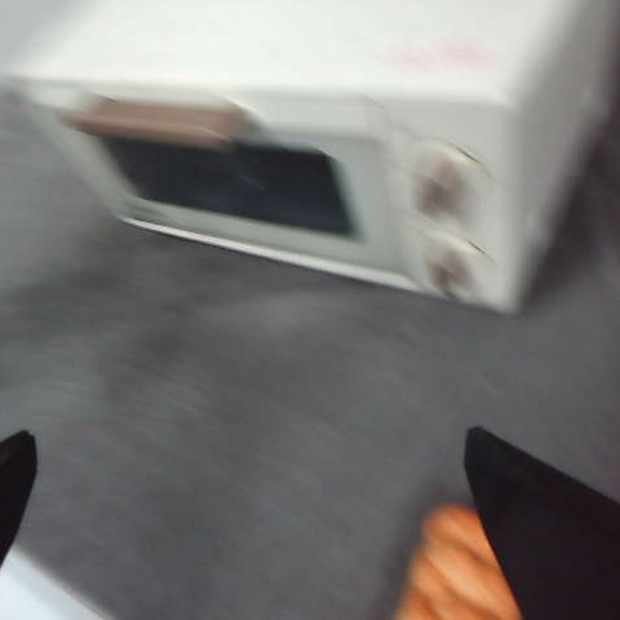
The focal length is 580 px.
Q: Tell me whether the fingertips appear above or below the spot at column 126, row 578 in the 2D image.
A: Above.
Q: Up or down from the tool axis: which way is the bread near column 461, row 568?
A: Down.
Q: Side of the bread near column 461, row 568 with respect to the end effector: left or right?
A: Right.
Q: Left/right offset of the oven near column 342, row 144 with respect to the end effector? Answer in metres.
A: Right by 0.050 m.
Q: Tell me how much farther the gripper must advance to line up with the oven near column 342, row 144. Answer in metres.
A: About 0.223 m.
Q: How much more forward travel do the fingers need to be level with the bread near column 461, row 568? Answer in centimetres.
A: About 12.7 cm.
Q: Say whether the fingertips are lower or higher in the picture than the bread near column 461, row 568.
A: Higher.
